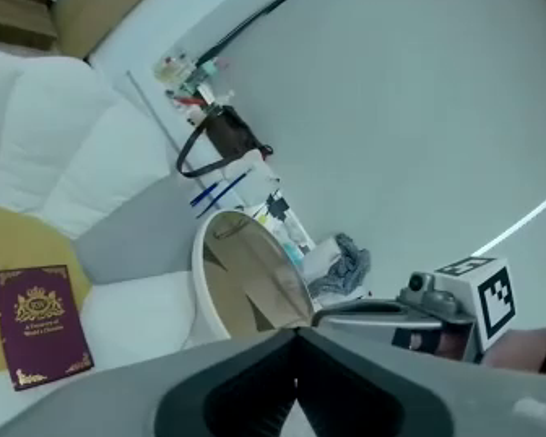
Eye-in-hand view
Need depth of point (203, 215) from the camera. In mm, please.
1178 mm
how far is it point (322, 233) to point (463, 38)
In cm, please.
132.0 cm
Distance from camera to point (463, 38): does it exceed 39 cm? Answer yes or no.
yes
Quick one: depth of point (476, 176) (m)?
1.030 m
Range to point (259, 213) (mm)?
1171 mm
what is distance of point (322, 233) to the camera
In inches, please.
51.5 in
